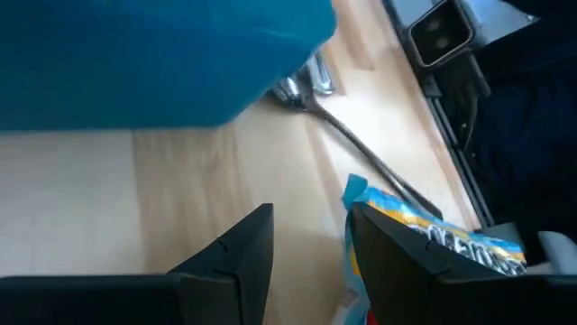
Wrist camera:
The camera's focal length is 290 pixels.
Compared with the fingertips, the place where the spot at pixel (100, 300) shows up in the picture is lower.
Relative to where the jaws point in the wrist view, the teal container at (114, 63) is 5.4 centimeters up.
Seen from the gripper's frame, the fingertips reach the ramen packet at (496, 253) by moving 8.8 centimeters to the right, 3.1 centimeters down and 2.0 centimeters forward.
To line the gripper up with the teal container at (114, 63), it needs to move 5.6 centimeters to the left.
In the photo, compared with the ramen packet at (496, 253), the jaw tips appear higher.
